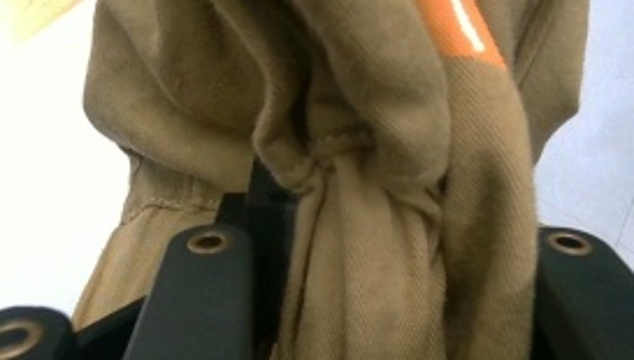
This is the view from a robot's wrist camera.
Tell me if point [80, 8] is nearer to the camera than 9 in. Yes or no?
No.
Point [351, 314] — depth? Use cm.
7.0
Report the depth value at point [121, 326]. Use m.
0.076
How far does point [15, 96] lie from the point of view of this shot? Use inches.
12.9
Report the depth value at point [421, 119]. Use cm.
6.9
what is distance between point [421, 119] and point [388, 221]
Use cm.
1.6
